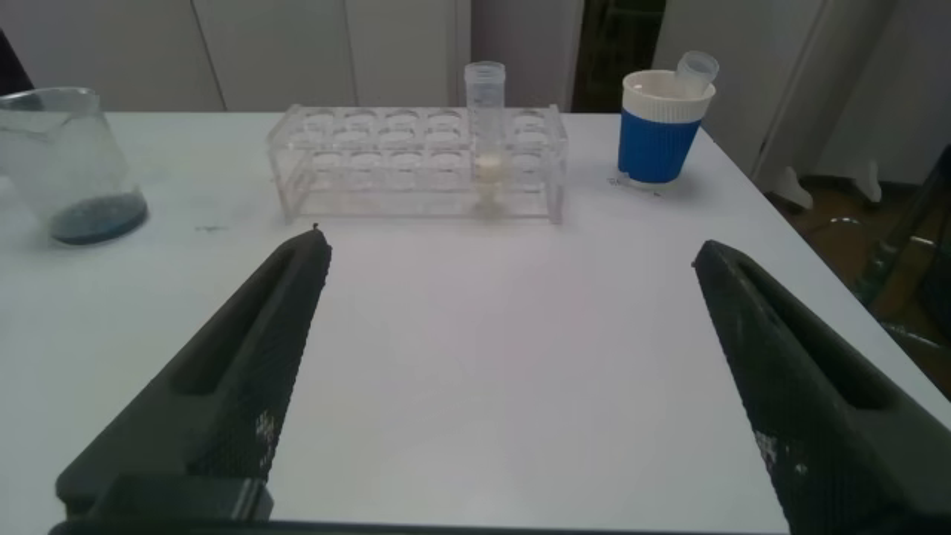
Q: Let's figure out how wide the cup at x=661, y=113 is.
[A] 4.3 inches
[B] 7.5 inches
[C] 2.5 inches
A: C
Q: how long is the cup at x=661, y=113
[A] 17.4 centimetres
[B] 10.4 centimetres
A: B
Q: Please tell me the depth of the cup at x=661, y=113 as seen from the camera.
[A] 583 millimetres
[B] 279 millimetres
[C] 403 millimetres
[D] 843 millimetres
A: C
